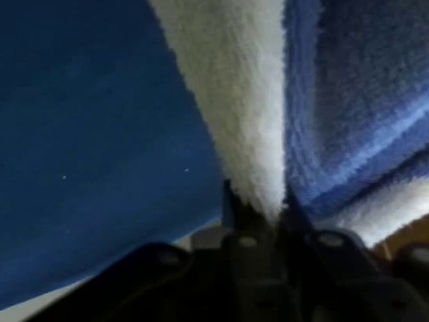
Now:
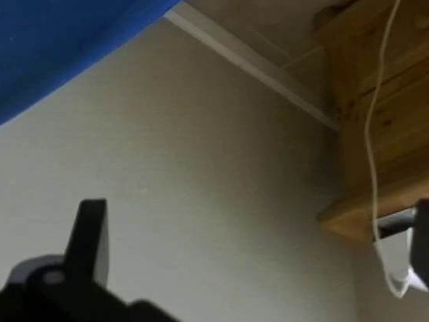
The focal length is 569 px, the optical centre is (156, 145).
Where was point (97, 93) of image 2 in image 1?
hidden
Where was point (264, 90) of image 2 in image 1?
hidden
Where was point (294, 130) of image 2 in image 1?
hidden
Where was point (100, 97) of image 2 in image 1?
hidden
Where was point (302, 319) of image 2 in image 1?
out of view
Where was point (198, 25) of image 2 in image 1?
hidden
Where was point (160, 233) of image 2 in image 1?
out of view
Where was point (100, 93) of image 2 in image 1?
hidden
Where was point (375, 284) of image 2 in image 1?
out of view
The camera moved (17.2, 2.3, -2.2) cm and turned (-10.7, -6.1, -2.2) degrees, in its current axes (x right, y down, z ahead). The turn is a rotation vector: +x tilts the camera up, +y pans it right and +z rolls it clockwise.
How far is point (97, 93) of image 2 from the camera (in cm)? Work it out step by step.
Match in image 1: hidden, so can't triangulate
Depth by eye ≈ 130.4 cm
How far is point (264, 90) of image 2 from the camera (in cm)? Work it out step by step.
Match in image 1: hidden, so can't triangulate
Depth by eye ≈ 170.9 cm
